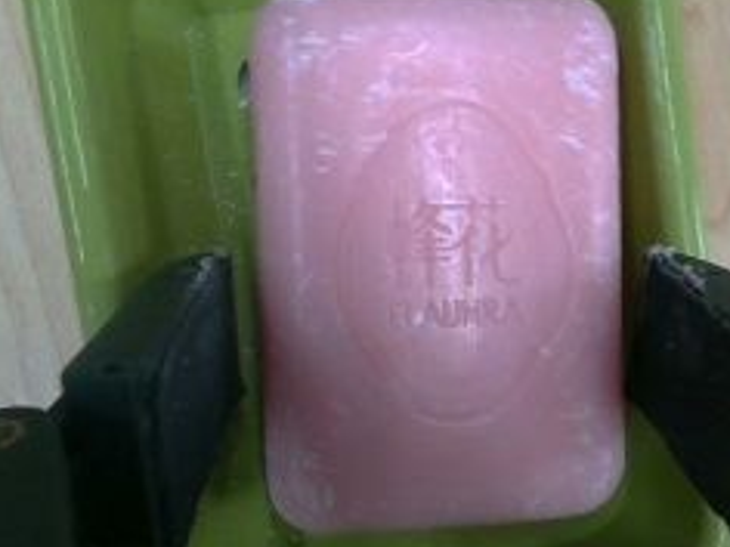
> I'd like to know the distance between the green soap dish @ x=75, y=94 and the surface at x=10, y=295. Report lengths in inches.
2.1
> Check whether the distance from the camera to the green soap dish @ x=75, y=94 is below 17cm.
Yep
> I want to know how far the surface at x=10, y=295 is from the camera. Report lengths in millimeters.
124
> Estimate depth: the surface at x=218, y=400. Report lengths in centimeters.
7.7
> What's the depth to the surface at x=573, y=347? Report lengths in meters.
0.074
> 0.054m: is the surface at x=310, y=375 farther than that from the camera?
Yep
